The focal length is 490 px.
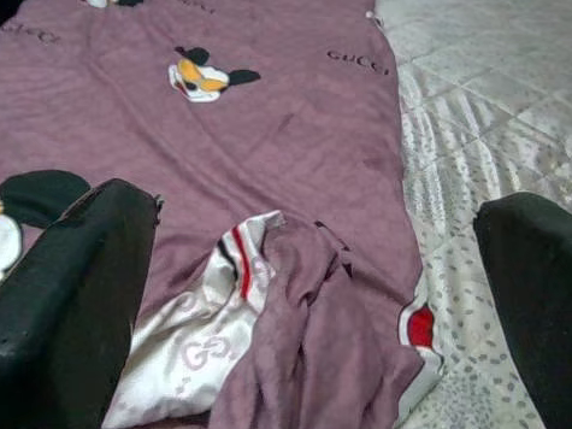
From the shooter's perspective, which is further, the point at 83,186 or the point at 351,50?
the point at 351,50

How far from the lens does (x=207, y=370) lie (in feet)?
1.23

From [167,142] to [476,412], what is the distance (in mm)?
425

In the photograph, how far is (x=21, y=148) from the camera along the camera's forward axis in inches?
22.32

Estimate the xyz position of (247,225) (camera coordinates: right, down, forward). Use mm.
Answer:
(-32, 10, 416)

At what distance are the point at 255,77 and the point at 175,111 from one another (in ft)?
0.45

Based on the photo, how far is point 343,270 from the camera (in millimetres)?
415

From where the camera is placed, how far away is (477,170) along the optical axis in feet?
2.06

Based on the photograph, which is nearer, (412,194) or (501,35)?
(412,194)

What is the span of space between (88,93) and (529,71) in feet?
2.28

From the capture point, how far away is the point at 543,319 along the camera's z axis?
0.08 m

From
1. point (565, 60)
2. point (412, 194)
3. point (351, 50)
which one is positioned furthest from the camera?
point (565, 60)

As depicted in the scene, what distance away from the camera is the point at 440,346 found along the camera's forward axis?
1.501 feet

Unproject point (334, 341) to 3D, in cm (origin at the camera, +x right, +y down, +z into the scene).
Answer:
(3.6, 9.4, 37.1)

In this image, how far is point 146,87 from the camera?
659 mm

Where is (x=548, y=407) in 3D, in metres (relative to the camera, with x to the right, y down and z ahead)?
(0.042, 0.031, 0.081)

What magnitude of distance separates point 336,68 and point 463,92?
0.662ft

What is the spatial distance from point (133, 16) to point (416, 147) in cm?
51.3

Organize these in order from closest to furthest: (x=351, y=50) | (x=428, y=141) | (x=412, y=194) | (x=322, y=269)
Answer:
(x=322, y=269)
(x=412, y=194)
(x=428, y=141)
(x=351, y=50)

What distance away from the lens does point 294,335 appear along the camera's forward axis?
355 millimetres

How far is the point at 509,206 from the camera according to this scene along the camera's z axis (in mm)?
91

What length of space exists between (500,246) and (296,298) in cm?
28.6

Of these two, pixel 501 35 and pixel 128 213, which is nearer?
pixel 128 213
